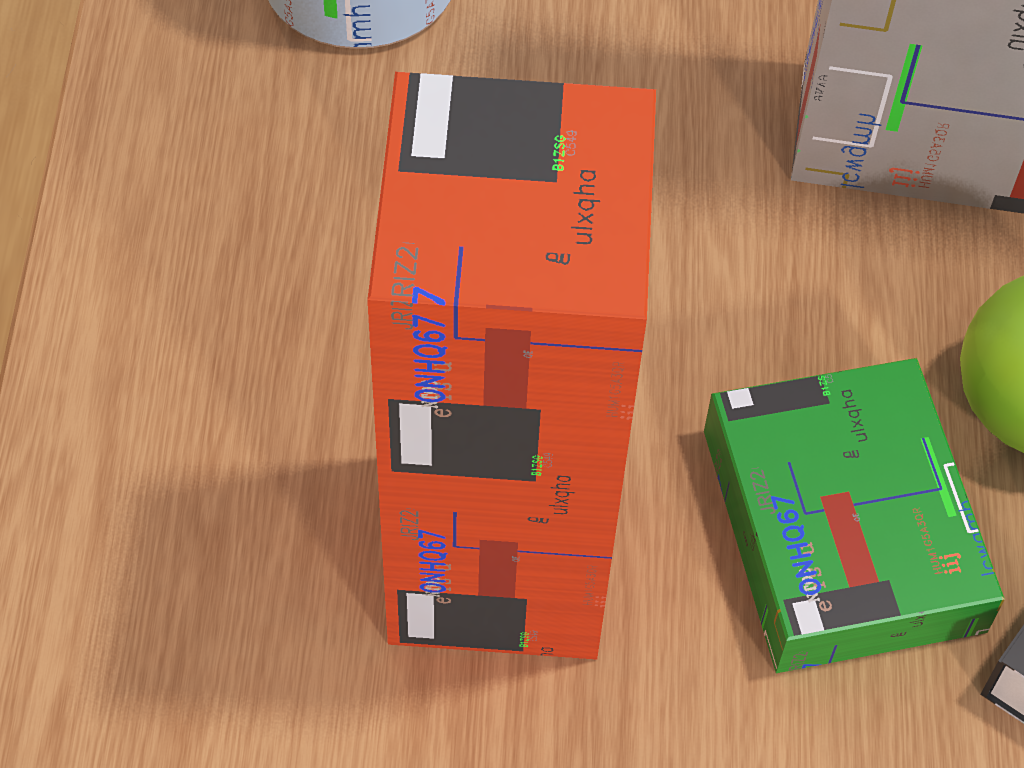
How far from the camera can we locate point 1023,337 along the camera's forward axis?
2.230ft

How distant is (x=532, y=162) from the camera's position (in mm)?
528

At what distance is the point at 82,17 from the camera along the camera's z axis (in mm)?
805

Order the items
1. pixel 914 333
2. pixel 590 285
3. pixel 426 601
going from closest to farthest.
pixel 590 285
pixel 426 601
pixel 914 333

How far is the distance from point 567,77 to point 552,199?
283 millimetres

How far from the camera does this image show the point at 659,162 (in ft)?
2.550

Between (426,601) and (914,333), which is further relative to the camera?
(914,333)

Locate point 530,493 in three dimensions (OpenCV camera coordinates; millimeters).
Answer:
(5, 30, 584)

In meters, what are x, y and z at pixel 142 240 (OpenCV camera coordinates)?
(-0.130, -0.050, 0.754)

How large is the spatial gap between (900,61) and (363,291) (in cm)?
19.8

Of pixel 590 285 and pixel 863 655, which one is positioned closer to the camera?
pixel 590 285

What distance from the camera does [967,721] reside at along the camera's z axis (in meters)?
0.669

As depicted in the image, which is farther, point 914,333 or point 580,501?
point 914,333

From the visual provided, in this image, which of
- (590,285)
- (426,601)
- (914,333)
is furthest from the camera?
(914,333)

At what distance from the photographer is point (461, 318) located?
0.511m

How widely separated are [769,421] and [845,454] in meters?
0.026

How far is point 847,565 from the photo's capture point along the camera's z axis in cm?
66.6

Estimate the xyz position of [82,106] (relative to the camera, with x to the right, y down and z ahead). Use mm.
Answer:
(-157, -101, 784)

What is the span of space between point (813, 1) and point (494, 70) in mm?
127

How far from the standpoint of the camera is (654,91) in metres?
0.541

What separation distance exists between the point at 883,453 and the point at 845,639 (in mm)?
64

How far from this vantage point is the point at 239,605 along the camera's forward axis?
26.89 inches

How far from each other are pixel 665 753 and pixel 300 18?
0.306 meters
